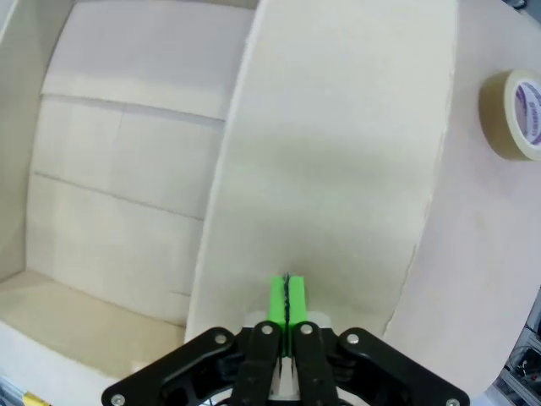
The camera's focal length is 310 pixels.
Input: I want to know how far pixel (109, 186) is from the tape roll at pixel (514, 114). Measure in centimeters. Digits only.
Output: 44.0
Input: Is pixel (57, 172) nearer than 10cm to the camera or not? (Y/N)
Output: N.
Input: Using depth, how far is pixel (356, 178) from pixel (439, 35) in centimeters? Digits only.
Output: 12.3
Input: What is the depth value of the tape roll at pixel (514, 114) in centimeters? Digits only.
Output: 23.5
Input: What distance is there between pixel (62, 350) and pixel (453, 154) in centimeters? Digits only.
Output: 44.4
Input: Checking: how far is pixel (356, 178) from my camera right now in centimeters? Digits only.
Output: 18.2
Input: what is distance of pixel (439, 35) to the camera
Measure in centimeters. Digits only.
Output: 16.3
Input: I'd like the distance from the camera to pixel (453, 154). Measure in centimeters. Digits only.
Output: 28.9
